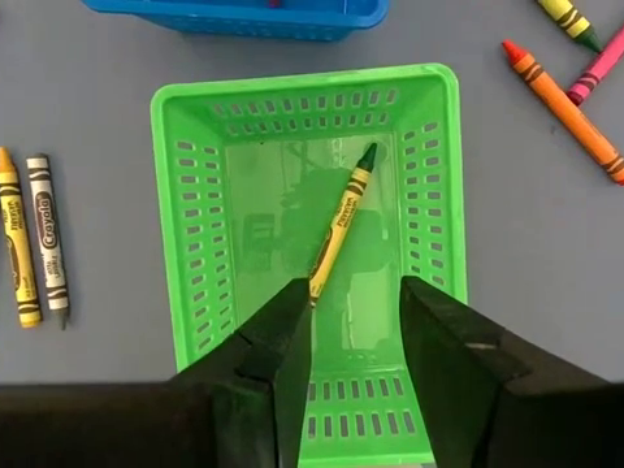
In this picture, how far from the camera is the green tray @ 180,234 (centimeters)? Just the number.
16.3
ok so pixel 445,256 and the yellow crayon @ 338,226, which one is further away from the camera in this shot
yellow crayon @ 338,226
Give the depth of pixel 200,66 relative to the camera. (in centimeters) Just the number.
20.8
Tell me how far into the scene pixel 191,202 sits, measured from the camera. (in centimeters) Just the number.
17.5
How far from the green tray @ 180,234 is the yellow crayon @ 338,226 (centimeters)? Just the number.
7.7
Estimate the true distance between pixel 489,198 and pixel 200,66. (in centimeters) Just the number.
15.8
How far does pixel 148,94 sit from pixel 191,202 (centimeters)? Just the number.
7.4
